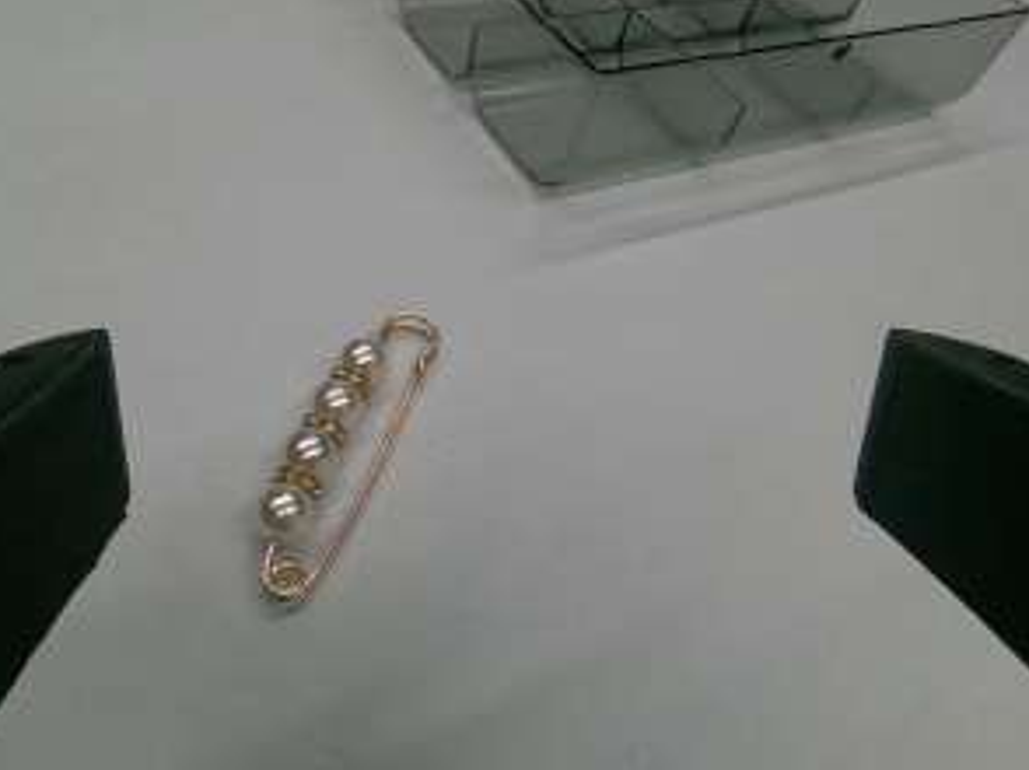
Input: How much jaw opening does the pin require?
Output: 2.0 cm
